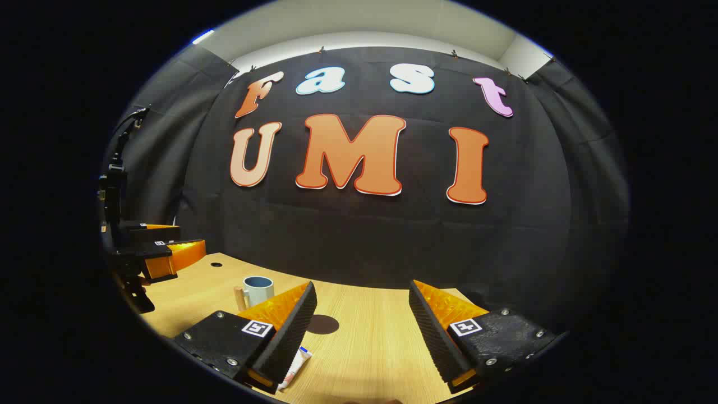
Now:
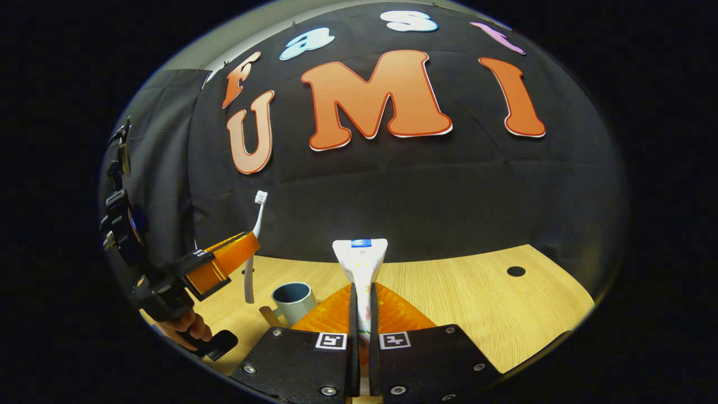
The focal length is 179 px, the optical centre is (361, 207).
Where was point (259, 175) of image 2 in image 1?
[249, 190]
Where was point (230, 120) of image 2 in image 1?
[238, 133]
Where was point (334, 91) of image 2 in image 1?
[325, 142]
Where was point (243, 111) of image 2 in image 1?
[252, 130]
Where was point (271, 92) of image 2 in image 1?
[279, 124]
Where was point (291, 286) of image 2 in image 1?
[258, 278]
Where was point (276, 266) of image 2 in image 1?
[242, 267]
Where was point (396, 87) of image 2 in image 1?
[370, 151]
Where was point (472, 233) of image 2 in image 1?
[402, 271]
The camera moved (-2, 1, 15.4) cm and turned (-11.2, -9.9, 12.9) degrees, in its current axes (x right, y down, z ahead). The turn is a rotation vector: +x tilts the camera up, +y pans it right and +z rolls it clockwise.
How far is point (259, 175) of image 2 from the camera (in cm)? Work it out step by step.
Same point in image 1: (249, 190)
Lens distortion: too large to triangulate
Depth ≈ 53.4 cm
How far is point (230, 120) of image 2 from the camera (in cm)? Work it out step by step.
Same point in image 1: (238, 133)
Lens distortion: too large to triangulate
Depth ≈ 50.8 cm
